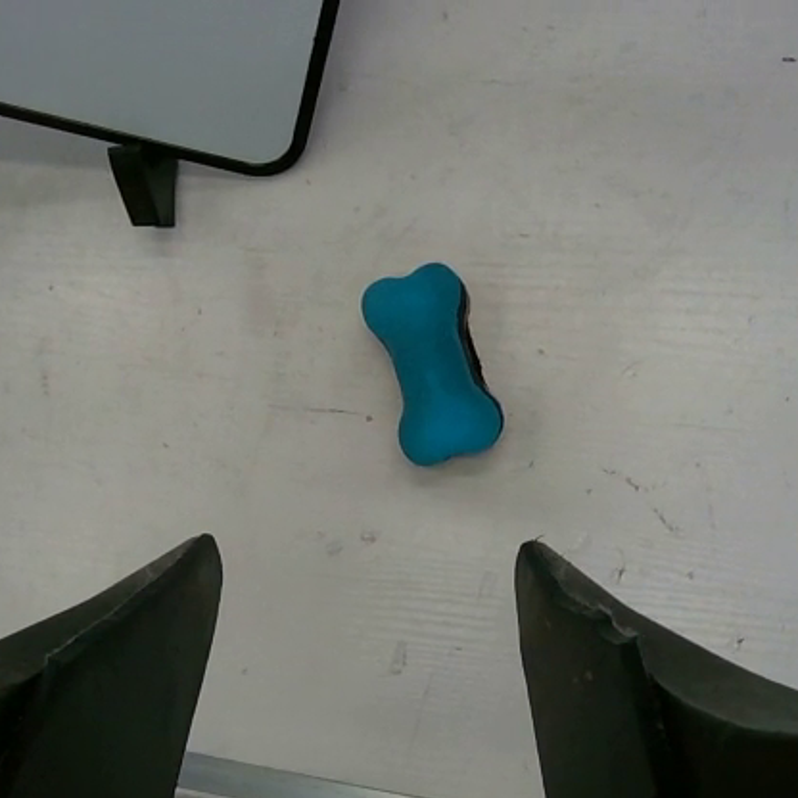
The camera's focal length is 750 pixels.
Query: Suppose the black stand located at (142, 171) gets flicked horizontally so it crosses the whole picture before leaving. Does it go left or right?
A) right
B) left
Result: A)
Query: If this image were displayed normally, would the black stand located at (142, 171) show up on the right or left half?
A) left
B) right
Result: A)
